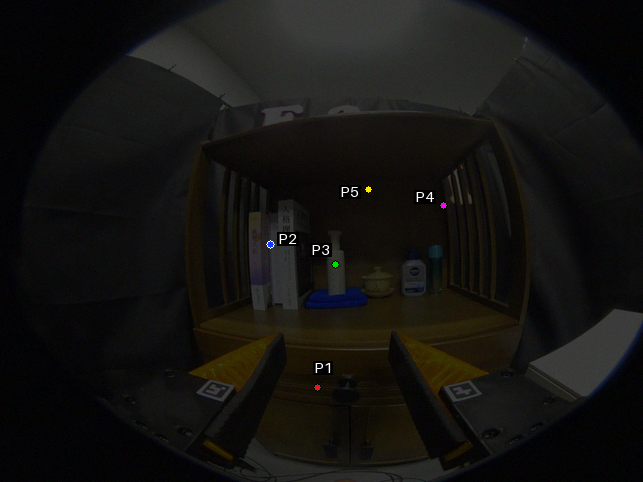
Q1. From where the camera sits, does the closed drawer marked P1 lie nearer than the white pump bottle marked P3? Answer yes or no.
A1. yes

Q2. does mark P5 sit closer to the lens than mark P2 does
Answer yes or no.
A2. no

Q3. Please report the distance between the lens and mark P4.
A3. about 22.5 inches

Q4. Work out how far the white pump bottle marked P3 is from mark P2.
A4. about 6.4 inches

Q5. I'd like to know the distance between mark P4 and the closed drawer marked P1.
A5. about 24.1 inches

